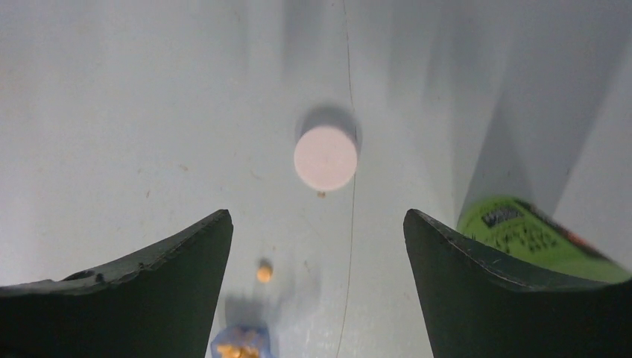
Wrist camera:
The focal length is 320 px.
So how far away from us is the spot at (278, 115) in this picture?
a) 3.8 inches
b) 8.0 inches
b) 8.0 inches
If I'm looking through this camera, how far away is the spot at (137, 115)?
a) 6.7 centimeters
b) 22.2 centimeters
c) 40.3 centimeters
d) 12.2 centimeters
b) 22.2 centimeters
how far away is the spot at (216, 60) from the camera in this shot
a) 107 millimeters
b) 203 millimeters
b) 203 millimeters
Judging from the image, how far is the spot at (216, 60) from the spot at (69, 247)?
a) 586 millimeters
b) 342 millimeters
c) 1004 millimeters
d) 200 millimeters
d) 200 millimeters
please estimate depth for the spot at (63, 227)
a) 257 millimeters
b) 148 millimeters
a) 257 millimeters
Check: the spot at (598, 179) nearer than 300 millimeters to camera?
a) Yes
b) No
a) Yes
